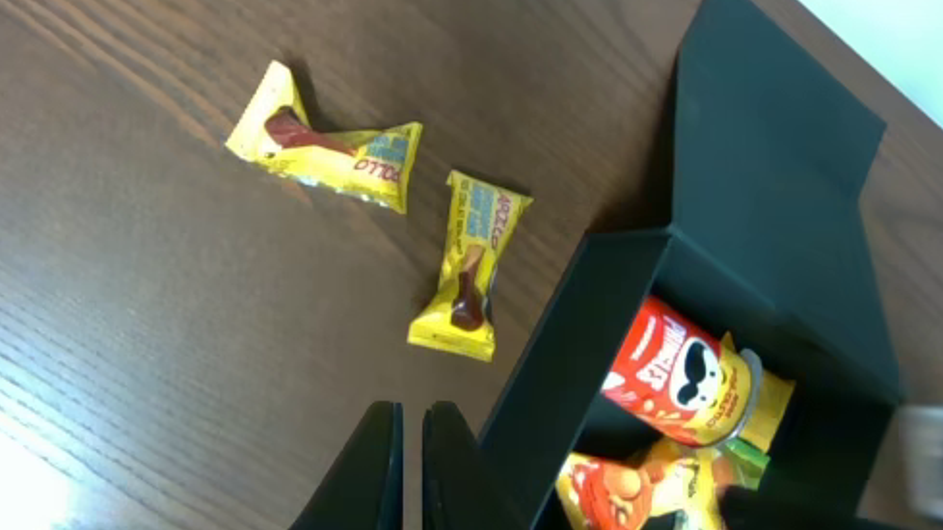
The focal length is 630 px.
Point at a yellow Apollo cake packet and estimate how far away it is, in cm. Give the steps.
Position in the image: (355, 162)
Endpoints: (248, 106), (409, 176)
Apparent size = sqrt((409 - 248)^2 + (176 - 106)^2) = 176 px
True size: about 9.6 cm
Depth = focal length * true size / apparent size = 630 * 9.6 / 176 = 34.4 cm
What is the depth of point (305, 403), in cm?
35.1
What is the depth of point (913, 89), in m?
0.524
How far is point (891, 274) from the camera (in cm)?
50.3
